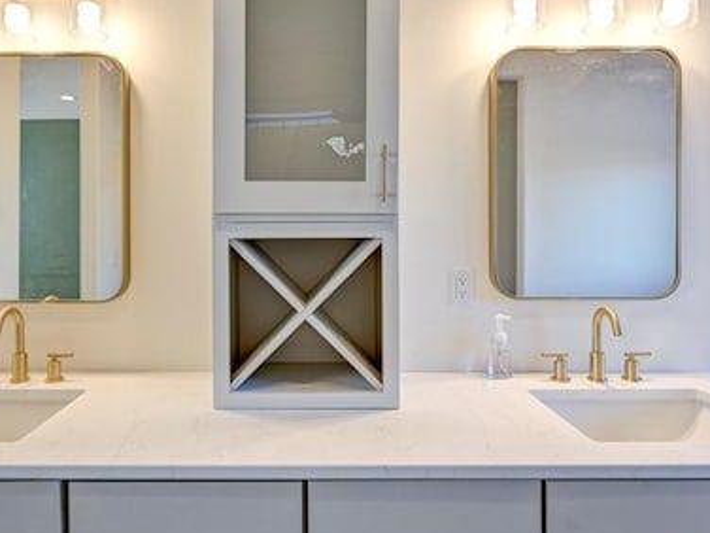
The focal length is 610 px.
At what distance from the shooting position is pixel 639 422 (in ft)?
5.55

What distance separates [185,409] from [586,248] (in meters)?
1.20

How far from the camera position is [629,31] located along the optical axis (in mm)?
1794

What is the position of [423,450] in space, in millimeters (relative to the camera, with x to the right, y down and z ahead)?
(128, 352, 1208)

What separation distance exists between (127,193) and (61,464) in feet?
2.78

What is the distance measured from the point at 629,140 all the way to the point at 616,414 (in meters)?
0.76

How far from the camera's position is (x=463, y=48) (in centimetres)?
177

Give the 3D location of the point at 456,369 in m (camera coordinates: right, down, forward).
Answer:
(0.29, 0.30, 1.82)

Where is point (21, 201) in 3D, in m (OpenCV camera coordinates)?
(-0.96, -0.19, 1.66)

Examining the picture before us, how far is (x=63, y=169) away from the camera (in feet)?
5.47

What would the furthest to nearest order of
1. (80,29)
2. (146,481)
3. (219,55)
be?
(80,29) → (219,55) → (146,481)

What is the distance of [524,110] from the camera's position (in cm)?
178

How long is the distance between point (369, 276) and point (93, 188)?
2.71 ft

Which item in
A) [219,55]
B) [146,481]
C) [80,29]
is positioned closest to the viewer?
[146,481]

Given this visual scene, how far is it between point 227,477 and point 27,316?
0.97 m

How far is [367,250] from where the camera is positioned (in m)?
1.41

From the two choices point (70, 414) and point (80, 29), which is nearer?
point (70, 414)

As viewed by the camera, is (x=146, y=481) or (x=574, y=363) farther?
(x=574, y=363)

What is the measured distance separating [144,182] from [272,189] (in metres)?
0.56

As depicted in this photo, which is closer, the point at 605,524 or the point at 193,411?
the point at 605,524

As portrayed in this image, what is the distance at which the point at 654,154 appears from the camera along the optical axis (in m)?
1.81

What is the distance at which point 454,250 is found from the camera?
71.3 inches

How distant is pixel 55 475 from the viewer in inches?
42.6
